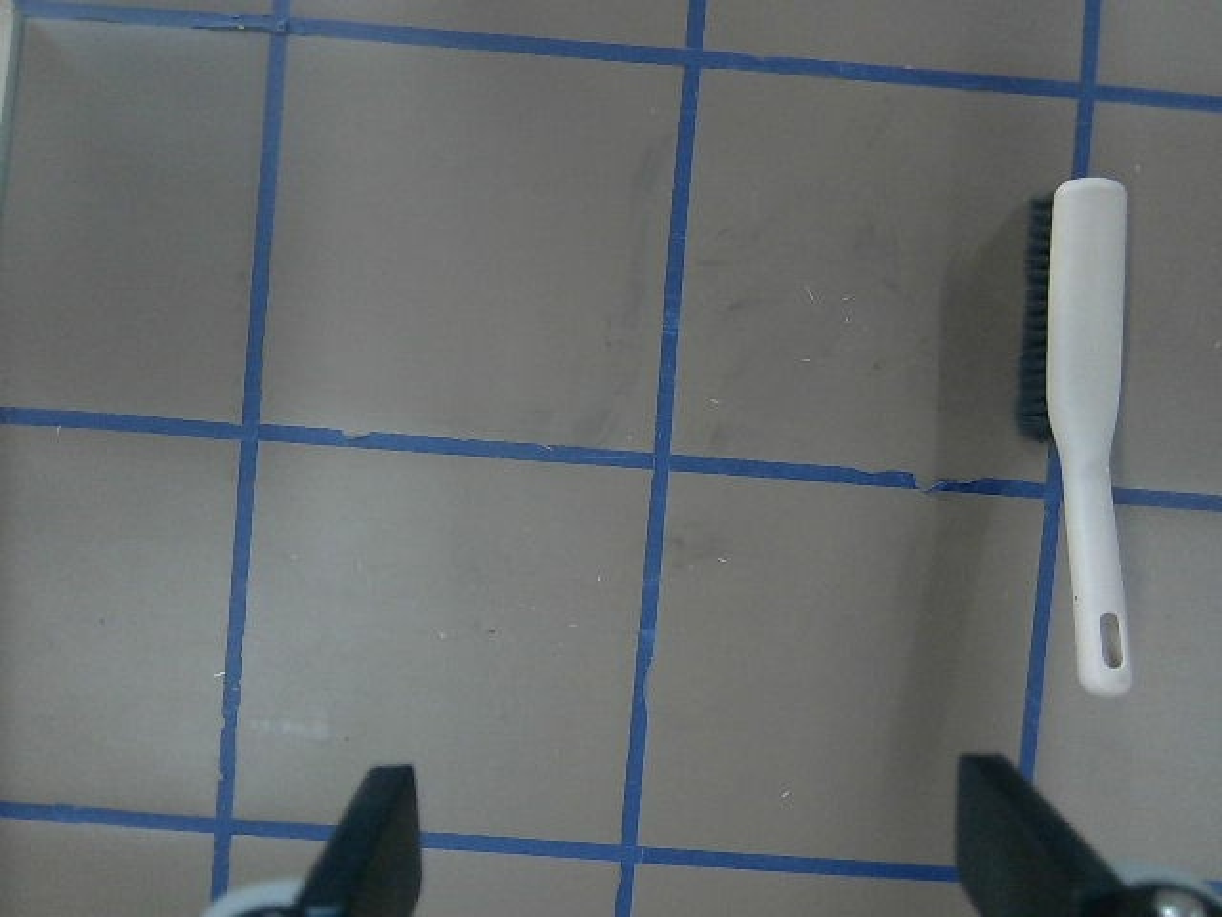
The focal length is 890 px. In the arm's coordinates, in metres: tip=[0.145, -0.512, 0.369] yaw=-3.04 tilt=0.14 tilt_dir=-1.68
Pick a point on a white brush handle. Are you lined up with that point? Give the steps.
White brush handle: at (1089, 205)
Spot straight below the gripper: (624, 577)
Error right in the image: about 0.251 m
Error up in the image: about 0.199 m
Image right, in the arm's axes = (cos(yaw), sin(yaw)) = (cos(-3.04), sin(-3.04)) = (-0.995, -0.101)
Image up, in the arm's axes = (-sin(yaw), cos(yaw)) = (0.101, -0.995)
Move = error right * image right + error up * image up = 0.251 * (-0.995, -0.101) + 0.199 * (0.101, -0.995) = (-0.230, -0.223) m
Goal = tip + move = (0.145, -0.512) + (-0.230, -0.223) = (-0.085, -0.735) m
Distance to move = sqrt((-0.230)^2 + (-0.223)^2) = 0.320 m
Lined up (within 0.02 m)? 0.320 >= 0.02, so no
